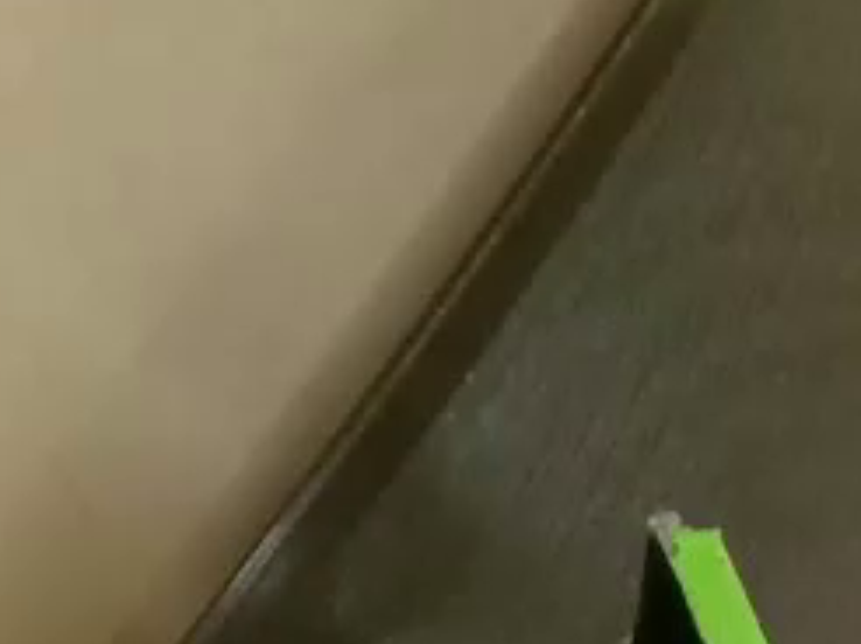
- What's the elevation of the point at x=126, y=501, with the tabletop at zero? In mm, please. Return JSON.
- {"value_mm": 0}
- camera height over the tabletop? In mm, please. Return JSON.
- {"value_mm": 252}
